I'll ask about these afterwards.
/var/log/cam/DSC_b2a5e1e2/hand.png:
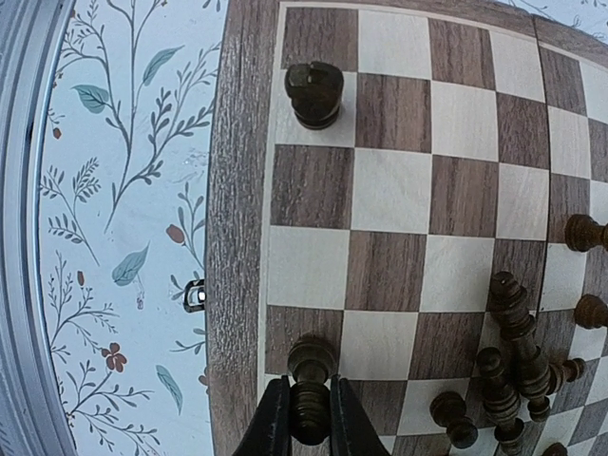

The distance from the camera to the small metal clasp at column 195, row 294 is 0.148 m.
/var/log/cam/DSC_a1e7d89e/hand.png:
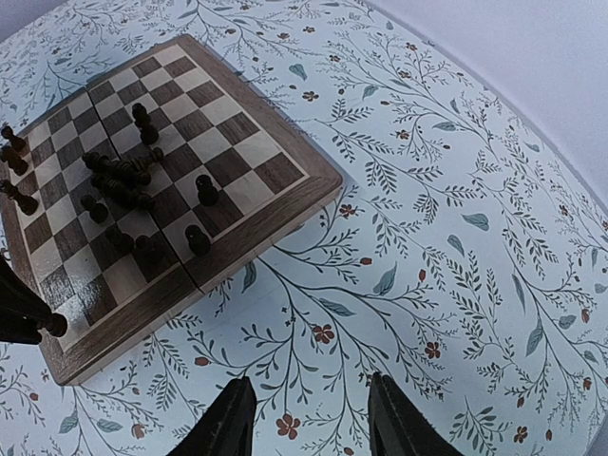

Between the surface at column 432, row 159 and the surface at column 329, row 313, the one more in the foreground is the surface at column 329, row 313.
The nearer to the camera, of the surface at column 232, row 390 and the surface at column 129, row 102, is the surface at column 232, row 390.
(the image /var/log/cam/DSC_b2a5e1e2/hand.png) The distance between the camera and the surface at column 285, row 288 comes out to 0.121 m.
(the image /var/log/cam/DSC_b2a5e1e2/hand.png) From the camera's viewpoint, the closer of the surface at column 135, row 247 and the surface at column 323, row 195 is the surface at column 323, row 195.
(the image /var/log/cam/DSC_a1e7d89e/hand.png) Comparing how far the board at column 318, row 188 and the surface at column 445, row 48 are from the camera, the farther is the surface at column 445, row 48.
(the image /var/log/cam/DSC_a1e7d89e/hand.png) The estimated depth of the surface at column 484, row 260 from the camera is 0.268 m.
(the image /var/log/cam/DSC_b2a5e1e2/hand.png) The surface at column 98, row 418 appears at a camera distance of 0.157 m.
